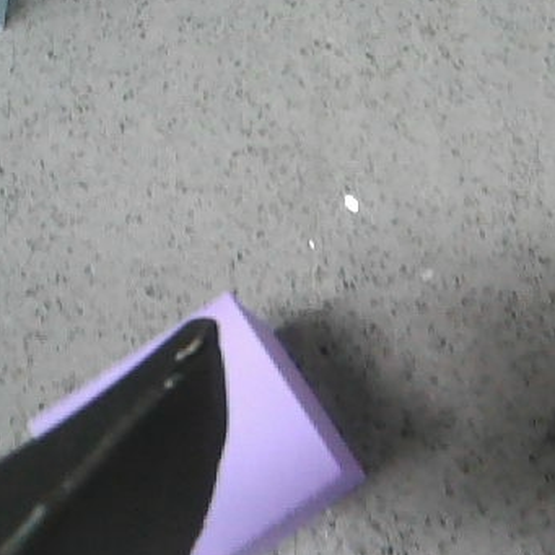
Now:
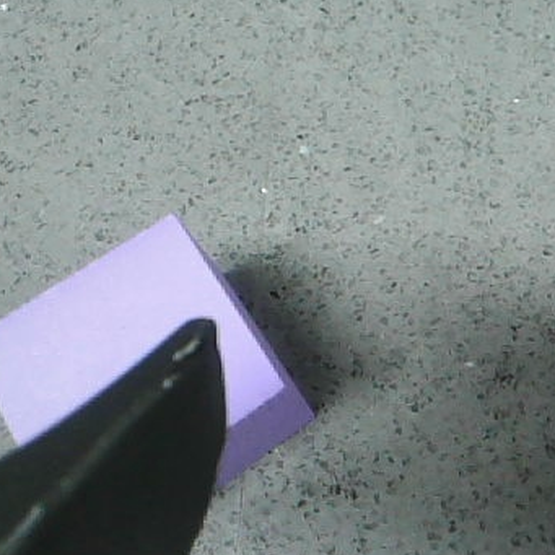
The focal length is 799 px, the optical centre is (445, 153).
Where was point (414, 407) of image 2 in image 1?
[464, 468]
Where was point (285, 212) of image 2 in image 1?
[333, 267]
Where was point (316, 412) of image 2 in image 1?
[367, 472]
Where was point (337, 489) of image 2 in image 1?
[389, 550]
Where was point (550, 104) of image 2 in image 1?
out of view
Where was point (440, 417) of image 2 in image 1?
[491, 479]
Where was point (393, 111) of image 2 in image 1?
[440, 161]
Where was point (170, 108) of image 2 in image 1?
[217, 159]
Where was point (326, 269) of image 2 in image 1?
[375, 326]
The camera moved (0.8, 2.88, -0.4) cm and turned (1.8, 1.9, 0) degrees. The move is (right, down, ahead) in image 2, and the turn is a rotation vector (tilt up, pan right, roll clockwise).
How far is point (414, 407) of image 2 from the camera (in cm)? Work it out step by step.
Match in image 1: (464, 468)
Lens distortion: small
Corrected for the turn = (464, 468) rotated by (-1.8, -1.9, 0) degrees = (438, 497)
Parallax in y = 497 − 407 = 90 px
Pixels from centre = 497 − 153 = 344 px
Depth = (focal length × move down − pixels from centre × move ahead) ÷ parallax = (799 × 2.88 − 344 × (-0.4)) ÷ 90 = (2301.12 − (-137.6)) ÷ 90 = 2438.72 ÷ 90 = 27.1 cm
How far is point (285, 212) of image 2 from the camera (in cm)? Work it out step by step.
Match in image 1: (333, 267)
Lens distortion: small
Corrected for the turn = (333, 267) rotated by (-1.8, -1.9, 0) degrees = (305, 293)
Parallax in y = 293 − 212 = 81 px
Pixels from centre = 293 − 153 = 140 px
Depth = (focal length × move down − pixels from centre × move ahead) ÷ parallax = (799 × 2.88 − 140 × (-0.4)) ÷ 81 = (2301.12 − (-56)) ÷ 81 = 2357.12 ÷ 81 = 29.1 cm
